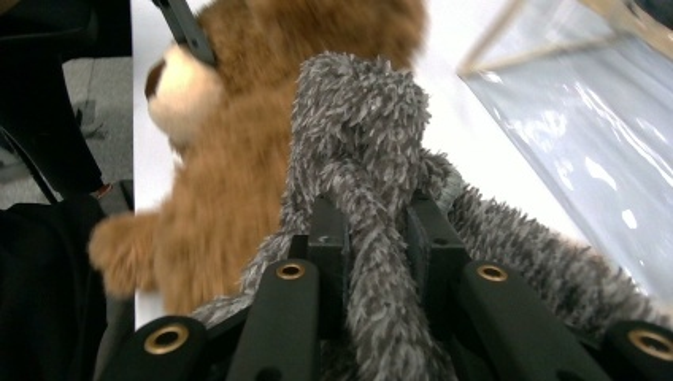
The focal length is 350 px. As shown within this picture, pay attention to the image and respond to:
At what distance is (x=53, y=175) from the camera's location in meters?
0.466

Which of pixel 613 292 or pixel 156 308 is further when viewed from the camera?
pixel 156 308

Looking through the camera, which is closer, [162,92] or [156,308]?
[162,92]

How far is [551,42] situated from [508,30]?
0.045 meters

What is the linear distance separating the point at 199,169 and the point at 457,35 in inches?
13.11

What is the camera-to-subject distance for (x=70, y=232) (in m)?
0.326

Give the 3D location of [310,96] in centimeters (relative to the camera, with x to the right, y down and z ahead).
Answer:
(-0.8, -3.1, 11.2)

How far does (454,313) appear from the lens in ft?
0.228

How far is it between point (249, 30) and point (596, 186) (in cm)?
26.3

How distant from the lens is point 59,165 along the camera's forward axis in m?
0.457

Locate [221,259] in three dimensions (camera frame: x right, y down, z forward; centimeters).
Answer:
(-4.3, 2.6, 12.8)

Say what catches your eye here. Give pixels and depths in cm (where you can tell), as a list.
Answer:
- bear (230, 159): 14.7 cm
- clear bag (573, 134)

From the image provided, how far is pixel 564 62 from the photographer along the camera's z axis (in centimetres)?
34.0

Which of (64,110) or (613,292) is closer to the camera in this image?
(613,292)

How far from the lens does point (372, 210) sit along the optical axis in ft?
0.277

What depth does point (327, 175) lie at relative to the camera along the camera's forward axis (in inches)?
3.73

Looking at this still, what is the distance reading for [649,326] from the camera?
0.184 feet

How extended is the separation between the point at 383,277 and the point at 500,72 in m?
0.329
